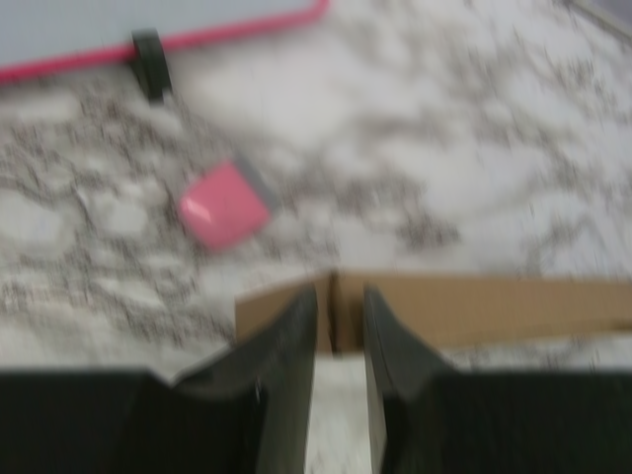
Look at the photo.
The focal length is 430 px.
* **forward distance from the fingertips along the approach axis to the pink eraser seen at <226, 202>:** 3.8 inches
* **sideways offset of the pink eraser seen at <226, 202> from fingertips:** left 2.7 inches
